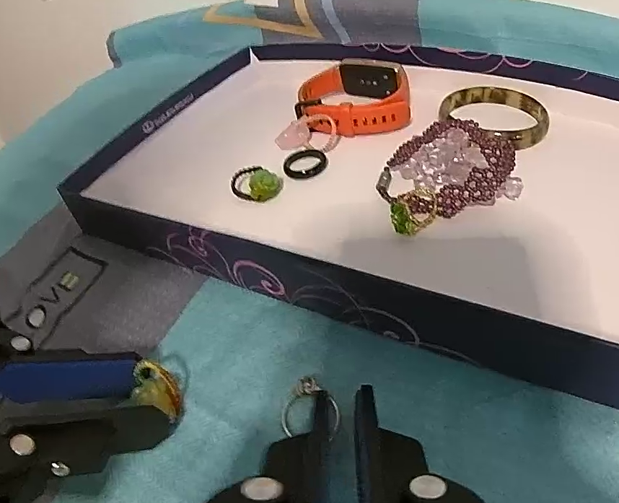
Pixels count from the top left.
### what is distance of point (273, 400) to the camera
around 5.4 inches

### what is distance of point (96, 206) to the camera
around 7.7 inches

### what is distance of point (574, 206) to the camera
around 6.6 inches

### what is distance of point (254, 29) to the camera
around 16.3 inches

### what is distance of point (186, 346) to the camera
around 6.3 inches

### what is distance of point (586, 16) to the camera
around 9.7 inches

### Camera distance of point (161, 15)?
around 19.1 inches

